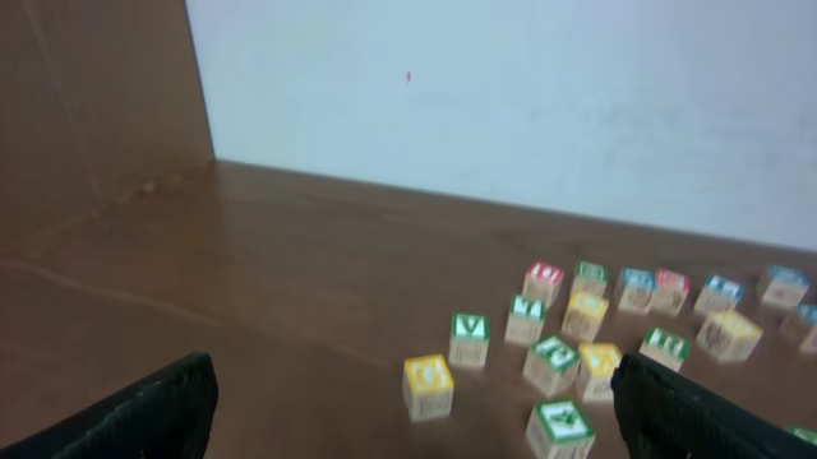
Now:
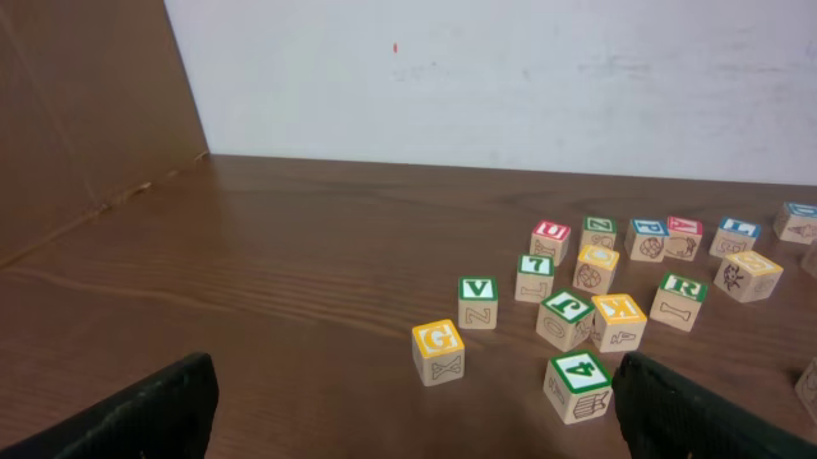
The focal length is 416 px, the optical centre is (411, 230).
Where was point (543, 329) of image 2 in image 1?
[530, 372]
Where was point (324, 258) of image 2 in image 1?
[322, 279]
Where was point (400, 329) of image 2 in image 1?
[392, 360]
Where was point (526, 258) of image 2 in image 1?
[519, 298]
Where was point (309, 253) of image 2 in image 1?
[307, 272]
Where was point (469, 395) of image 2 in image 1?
[454, 433]
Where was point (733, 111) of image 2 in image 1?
[726, 171]
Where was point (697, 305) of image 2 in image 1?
[679, 361]
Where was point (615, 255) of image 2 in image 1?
[604, 304]
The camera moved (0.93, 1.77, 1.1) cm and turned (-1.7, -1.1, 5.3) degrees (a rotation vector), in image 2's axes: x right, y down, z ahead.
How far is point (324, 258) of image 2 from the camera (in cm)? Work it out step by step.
Match in image 1: (322, 279)
Lens distortion: small
Without the rotation = (322, 279) rotated by (1.7, 1.1, -5.3) degrees = (335, 274)
Disparity in y = 274 - 258 = 16 px
Pixels from centre = 274 - 230 = 44 px
Depth = (focal length × move down - pixels from centre × move ahead) / disparity = (416 × 1.77 - 44 × 1.1) / 16 = (736.32 - 48.4) / 16 = 687.92 / 16 = 43.0 cm
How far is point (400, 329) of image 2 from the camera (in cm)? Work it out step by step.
Match in image 1: (392, 360)
Lens distortion: small
Without the rotation = (392, 360) rotated by (1.7, 1.1, -5.3) degrees = (412, 347)
Disparity in y = 347 - 329 = 18 px
Pixels from centre = 347 - 230 = 117 px
Depth = (focal length × move down - pixels from centre × move ahead) / disparity = (416 × 1.77 - 117 × 1.1) / 18 = (736.32 - 128.7) / 18 = 607.62 / 18 = 33.8 cm
